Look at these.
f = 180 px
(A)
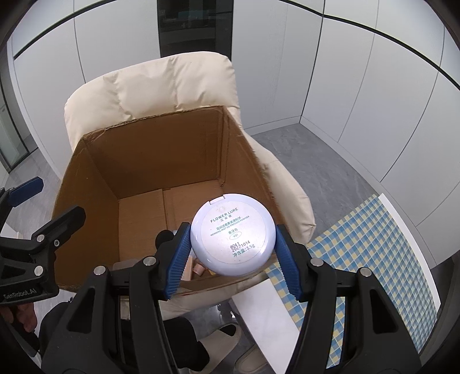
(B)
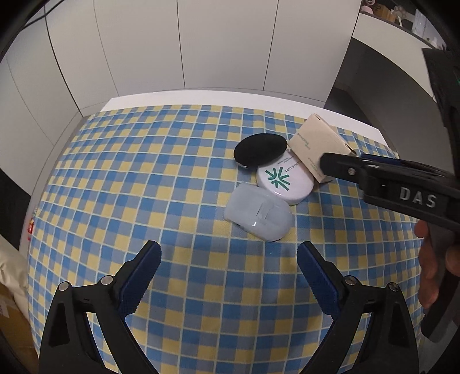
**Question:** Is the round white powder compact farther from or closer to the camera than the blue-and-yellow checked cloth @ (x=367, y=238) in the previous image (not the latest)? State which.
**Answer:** Closer.

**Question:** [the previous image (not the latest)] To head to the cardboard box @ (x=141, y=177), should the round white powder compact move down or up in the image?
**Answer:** Up.

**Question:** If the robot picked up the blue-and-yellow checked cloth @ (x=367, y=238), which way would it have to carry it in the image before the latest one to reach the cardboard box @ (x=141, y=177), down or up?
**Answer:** Up.

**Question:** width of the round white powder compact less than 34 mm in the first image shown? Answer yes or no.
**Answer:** No.

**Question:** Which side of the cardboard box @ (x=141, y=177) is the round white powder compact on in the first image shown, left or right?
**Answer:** Right.

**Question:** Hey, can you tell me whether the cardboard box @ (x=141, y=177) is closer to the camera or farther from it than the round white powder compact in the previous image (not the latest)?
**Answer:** Farther.

